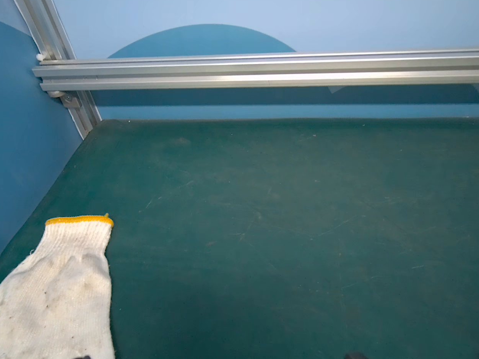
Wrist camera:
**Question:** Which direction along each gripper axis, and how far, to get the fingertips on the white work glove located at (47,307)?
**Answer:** 14.5 cm left, then 8.0 cm down, then 9.6 cm forward.

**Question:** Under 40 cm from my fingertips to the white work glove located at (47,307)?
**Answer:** Yep.

